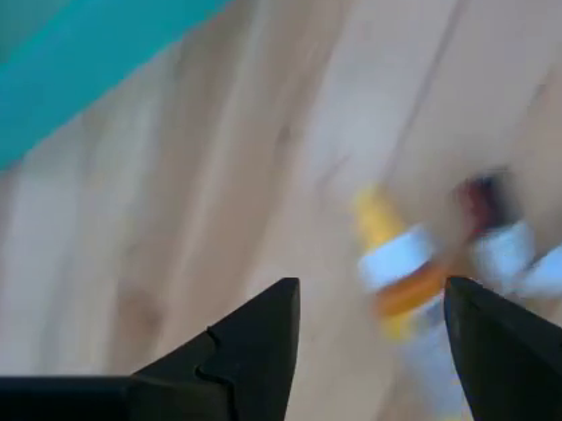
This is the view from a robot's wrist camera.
**Distance, the orange-bodied bottle seen at (403, 288) to the surface at (199, 144)? In centimetres, please. Round it. Reply in plain English.**
About 13 centimetres.

**Give the depth of the orange-bodied bottle seen at (403, 288) relative to the camera. In centimetres, please. Round it. Reply in plain English.**
The orange-bodied bottle seen at (403, 288) sits about 17 centimetres away.

**How far from the surface at (207, 374) is the surface at (450, 410)? In centimetres, please. Round it. Reply in plain English.**
My estimate is 14 centimetres.

**How far off is the surface at (311, 420) from whoever took this picture? In centimetres, please. Round it. Reply in plain English.**
It's about 23 centimetres away.

**Check if the surface at (152, 233) is closer to camera than the surface at (450, 410). (Y/N)**
N

**From the camera's point of view, is the surface at (199, 144) more than 10 centimetres away? (Y/N)**
Y

**How far away from the viewer does the surface at (368, 357) sit? In centimetres, please. Round it. Reply in plain English.**
It's roughly 21 centimetres from the lens.

